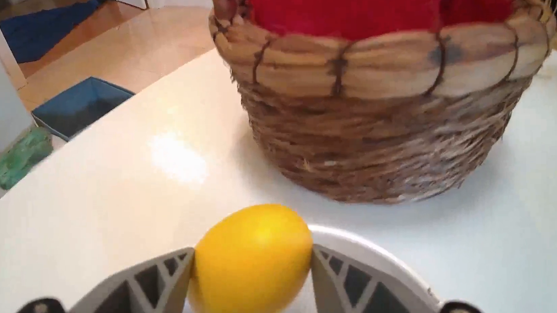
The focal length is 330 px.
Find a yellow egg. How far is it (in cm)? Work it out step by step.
Position in the image: (252, 261)
Endpoints: (194, 258), (306, 276)
Apparent size = sqrt((306 - 194)**2 + (276 - 258)**2) = 113 px
Actual size ~ 4.1 cm
Distance from the camera = focal length * actual size / apparent size = 330 * 4.1 / 113 = 12.0 cm
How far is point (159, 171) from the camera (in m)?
0.28
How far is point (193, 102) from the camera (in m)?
0.35
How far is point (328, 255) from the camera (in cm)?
11.1
